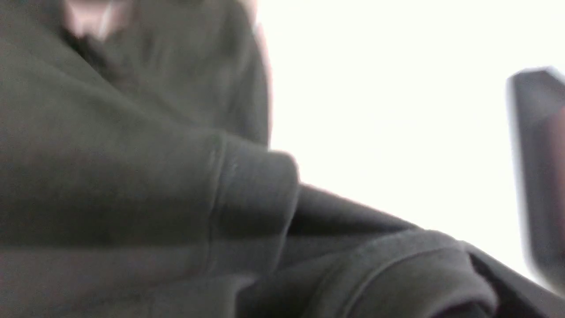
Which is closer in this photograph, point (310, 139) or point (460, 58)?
point (310, 139)

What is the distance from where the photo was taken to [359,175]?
43.5 cm

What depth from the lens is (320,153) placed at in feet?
1.371

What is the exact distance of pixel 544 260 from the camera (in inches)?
20.83

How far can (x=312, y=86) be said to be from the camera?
1.432 feet

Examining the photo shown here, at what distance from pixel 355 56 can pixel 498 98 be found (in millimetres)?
265

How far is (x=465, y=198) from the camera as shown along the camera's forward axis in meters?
0.508

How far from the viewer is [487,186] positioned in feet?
1.746

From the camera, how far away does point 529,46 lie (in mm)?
689

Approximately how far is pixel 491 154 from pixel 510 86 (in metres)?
0.146

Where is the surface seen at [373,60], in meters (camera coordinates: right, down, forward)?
(0.102, -0.130, 0.494)

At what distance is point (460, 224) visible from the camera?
49.0cm

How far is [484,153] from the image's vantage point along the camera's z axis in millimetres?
551

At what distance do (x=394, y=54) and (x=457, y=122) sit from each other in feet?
0.413

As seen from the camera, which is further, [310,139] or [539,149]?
[539,149]

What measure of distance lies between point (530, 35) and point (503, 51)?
0.104 meters

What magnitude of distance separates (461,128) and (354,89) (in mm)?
178

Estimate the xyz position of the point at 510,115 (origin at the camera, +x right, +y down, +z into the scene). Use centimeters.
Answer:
(33.2, -7.8, 60.8)

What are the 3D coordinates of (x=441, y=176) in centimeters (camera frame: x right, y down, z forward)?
(18.7, 1.2, 49.8)

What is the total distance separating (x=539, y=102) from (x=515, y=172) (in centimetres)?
12.4
